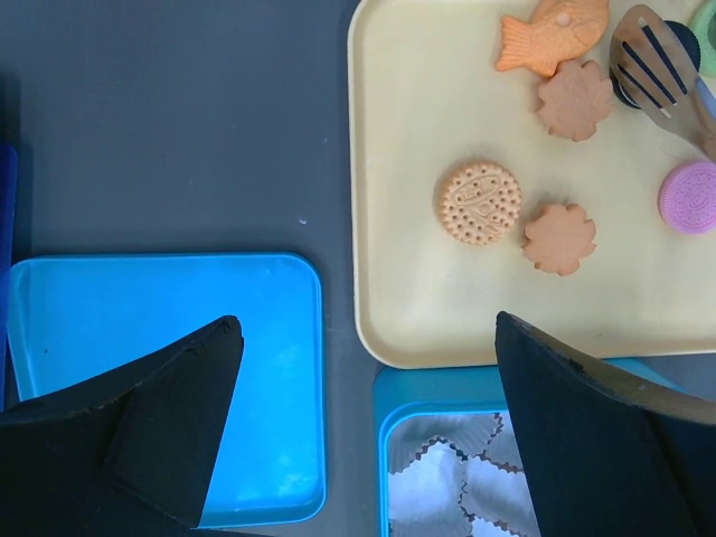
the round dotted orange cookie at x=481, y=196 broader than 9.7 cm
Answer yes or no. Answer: No
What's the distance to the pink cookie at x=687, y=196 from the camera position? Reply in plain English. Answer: It's about 26.6 cm away.
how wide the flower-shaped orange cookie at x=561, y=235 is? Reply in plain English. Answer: My estimate is 4.2 cm.
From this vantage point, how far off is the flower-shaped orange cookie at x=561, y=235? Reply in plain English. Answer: The flower-shaped orange cookie at x=561, y=235 sits about 25.8 cm away.
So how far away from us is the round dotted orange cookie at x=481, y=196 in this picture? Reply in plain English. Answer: Approximately 25.3 cm.
